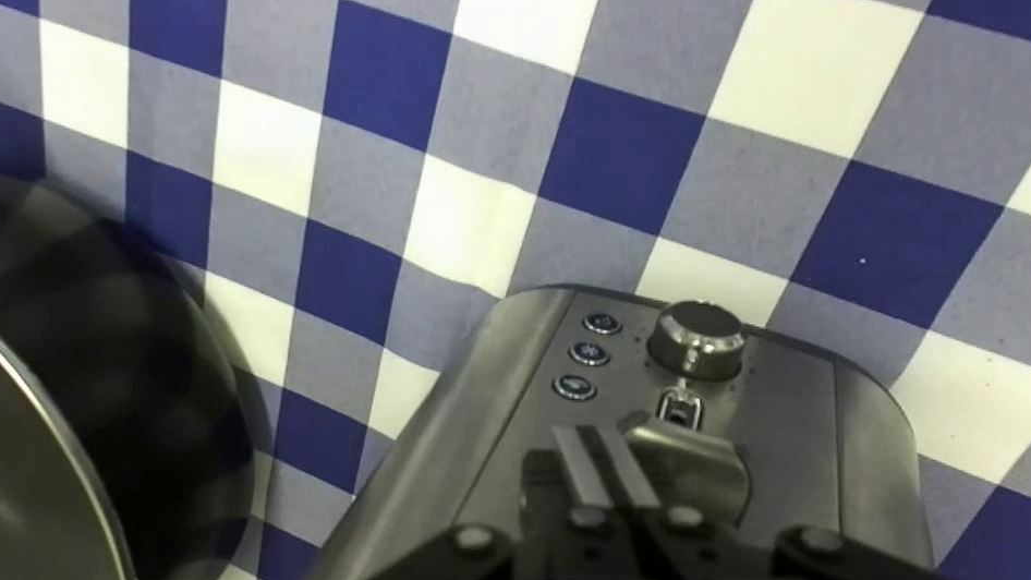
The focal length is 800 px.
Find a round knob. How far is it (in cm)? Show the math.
Position in the image: (694, 340)
Edge pixels: (653, 331), (742, 348)
Size in the image = √((742 − 653)² + (348 − 331)²) = 91 px
True size ≈ 2.5 cm
Distance from the camera = focal length × true size ÷ size in the image = 800 × 2.5 ÷ 91 = 22.0 cm
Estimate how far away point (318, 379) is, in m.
0.357
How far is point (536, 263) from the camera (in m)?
0.294
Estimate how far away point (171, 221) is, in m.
0.351
